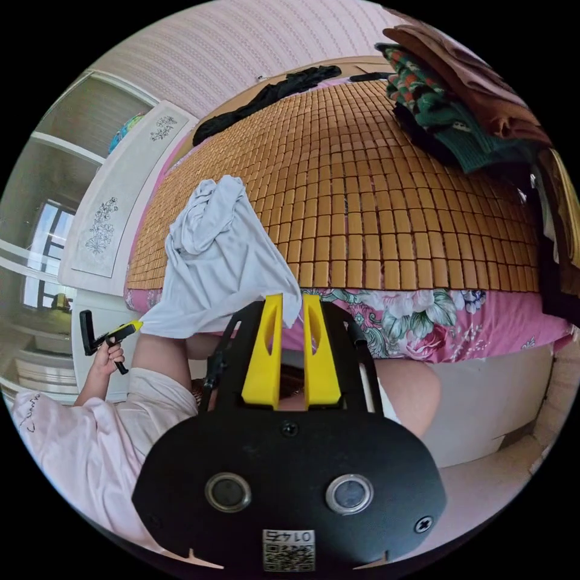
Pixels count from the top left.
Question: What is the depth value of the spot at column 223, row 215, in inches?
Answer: roughly 12 in

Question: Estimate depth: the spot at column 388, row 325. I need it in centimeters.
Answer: roughly 19 cm

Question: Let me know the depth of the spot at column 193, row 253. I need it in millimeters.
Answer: roughly 324 mm

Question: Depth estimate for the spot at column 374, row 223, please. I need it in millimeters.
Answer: roughly 206 mm

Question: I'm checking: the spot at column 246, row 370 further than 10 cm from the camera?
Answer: nope

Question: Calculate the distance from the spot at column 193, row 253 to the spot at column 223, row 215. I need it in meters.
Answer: roughly 0.10 m

